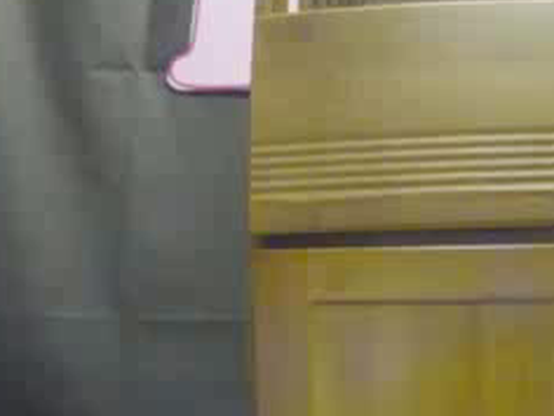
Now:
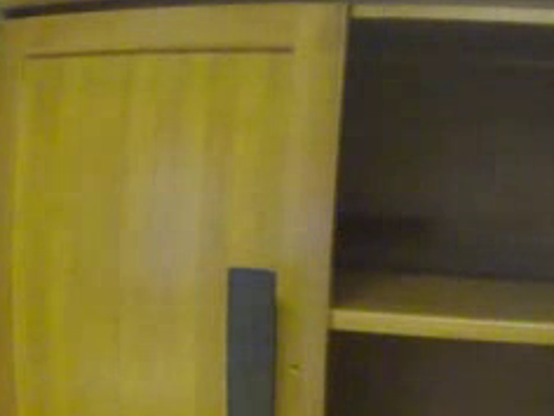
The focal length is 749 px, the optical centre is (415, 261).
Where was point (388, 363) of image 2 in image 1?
out of view
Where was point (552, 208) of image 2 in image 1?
out of view
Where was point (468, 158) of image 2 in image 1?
out of view
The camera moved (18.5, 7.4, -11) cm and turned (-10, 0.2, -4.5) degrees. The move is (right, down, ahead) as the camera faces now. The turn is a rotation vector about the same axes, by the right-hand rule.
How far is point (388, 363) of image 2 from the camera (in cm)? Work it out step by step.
In image 1: out of view, so can't triangulate
Depth by eye ~ 87.8 cm
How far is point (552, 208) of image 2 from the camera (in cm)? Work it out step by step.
In image 1: out of view, so can't triangulate
Depth by eye ~ 83.8 cm
